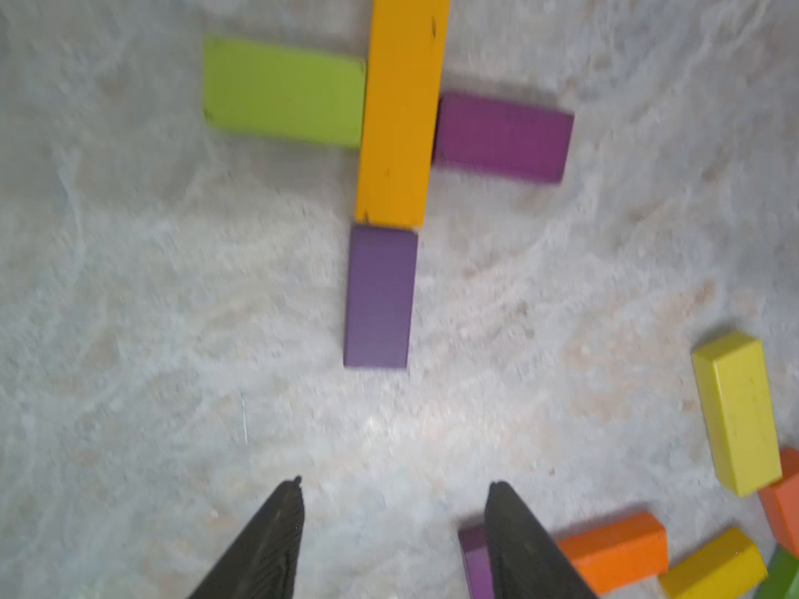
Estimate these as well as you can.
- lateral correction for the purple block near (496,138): Right
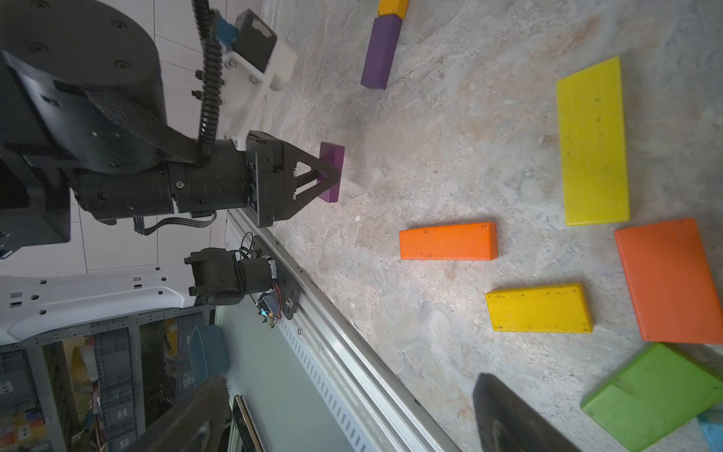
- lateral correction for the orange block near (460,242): Right
